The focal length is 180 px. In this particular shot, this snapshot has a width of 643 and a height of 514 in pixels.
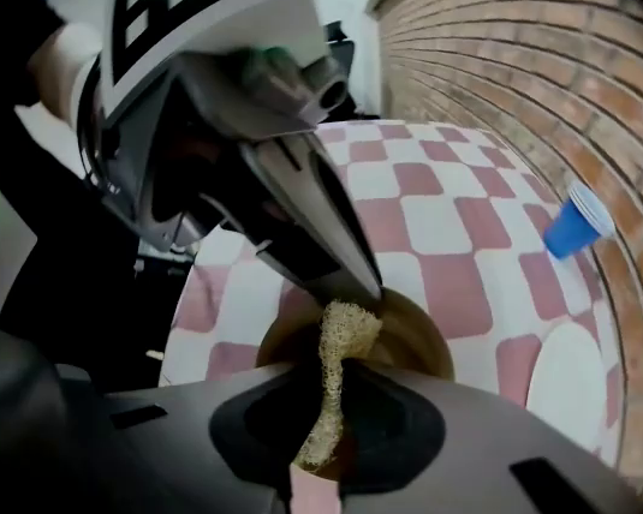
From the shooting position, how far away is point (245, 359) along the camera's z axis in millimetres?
149

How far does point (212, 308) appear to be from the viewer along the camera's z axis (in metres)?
0.19

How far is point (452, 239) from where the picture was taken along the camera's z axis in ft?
0.58

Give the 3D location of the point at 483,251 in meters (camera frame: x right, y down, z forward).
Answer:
(0.181, -0.009, 0.162)

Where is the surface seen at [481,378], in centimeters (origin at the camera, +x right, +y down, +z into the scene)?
(13.3, 10.1, 10.1)

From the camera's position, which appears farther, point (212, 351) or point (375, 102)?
point (375, 102)

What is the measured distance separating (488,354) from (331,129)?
499mm

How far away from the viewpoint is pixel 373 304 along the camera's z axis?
0.351 ft

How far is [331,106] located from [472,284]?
0.19m

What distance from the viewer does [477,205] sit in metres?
0.20

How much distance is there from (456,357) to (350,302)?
4.36 inches

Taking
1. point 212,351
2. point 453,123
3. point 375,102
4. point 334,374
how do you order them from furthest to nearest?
point 375,102, point 453,123, point 212,351, point 334,374

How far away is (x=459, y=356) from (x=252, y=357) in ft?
0.60

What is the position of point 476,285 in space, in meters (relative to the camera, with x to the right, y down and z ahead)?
(0.154, 0.026, 0.145)

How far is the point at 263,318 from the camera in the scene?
16.9 cm

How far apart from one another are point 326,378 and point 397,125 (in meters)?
0.50

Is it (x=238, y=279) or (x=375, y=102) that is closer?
(x=238, y=279)

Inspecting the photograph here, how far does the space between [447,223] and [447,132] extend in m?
0.32

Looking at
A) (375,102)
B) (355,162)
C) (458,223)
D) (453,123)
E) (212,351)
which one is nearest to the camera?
(212,351)

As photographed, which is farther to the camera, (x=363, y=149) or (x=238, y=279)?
(x=363, y=149)

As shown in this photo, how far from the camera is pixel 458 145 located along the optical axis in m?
0.29

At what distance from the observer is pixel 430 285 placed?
0.510ft

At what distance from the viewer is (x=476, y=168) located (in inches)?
9.51
